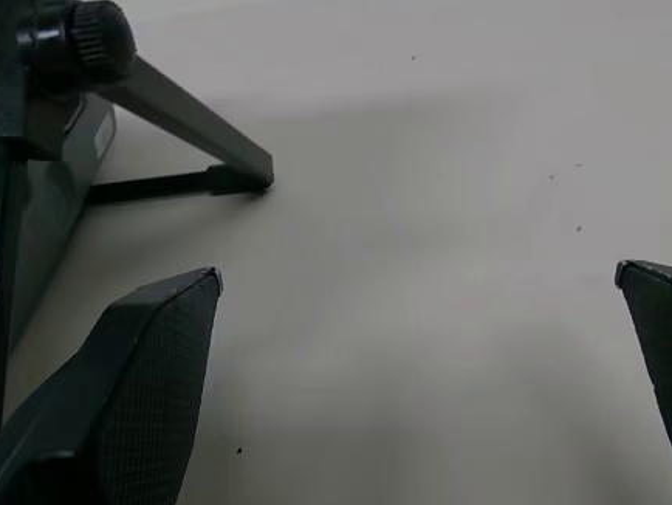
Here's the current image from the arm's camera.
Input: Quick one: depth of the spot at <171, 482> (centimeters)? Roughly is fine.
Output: roughly 9 cm
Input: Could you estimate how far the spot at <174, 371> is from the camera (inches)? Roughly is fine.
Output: roughly 3 in
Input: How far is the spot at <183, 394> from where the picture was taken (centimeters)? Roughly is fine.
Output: roughly 9 cm
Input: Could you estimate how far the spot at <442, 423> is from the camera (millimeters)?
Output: roughly 132 mm
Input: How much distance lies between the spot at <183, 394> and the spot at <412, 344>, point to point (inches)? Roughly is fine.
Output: roughly 3 in
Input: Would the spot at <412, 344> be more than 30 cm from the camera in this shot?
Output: no
